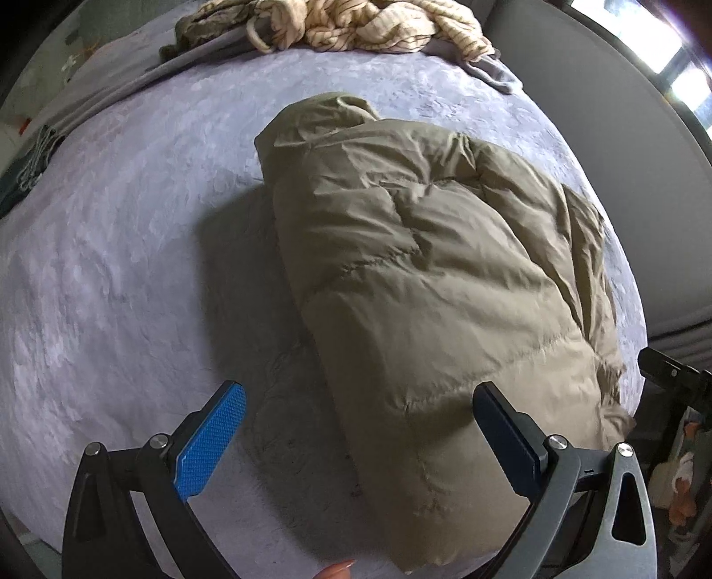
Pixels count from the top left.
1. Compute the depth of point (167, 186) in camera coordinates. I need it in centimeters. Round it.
25
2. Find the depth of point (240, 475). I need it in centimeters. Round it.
18
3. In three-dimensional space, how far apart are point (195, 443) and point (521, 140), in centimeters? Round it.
58
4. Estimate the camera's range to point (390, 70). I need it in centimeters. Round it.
39
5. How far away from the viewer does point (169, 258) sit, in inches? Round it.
9
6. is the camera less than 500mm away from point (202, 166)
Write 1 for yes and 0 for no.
1
